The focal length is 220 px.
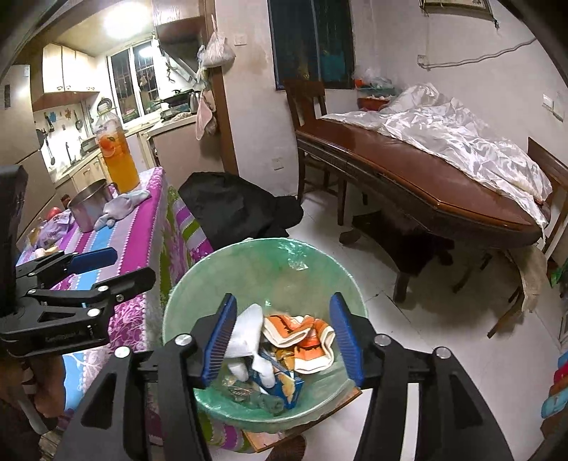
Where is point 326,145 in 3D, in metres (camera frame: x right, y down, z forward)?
(0.131, -0.302, 0.622)

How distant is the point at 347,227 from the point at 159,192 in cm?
120.7

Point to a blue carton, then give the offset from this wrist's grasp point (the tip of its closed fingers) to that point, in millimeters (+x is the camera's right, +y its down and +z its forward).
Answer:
(289,387), offset (6, 147, 105)

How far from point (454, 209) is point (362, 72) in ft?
5.536

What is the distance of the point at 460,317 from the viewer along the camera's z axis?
2.640 ft

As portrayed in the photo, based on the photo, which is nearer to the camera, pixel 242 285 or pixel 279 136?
pixel 242 285

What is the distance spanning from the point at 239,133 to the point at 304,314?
133.3 centimetres

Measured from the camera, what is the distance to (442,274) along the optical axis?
3.340 ft

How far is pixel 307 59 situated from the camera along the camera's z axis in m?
1.201

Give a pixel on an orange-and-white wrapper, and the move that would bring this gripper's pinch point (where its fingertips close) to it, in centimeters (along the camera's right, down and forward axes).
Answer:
(301, 335), offset (2.4, 9.4, 15.9)

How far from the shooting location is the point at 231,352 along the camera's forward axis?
10.06 inches

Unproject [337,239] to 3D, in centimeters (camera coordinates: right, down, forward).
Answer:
(33.9, -2.1, 136.5)

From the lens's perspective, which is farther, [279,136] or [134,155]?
[134,155]

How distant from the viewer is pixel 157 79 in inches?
85.15

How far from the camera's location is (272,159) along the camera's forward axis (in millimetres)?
1548

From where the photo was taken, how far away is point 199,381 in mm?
61

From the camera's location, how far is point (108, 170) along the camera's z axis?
1.522 ft

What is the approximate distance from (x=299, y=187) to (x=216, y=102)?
87.0cm

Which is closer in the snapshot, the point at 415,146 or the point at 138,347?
the point at 138,347
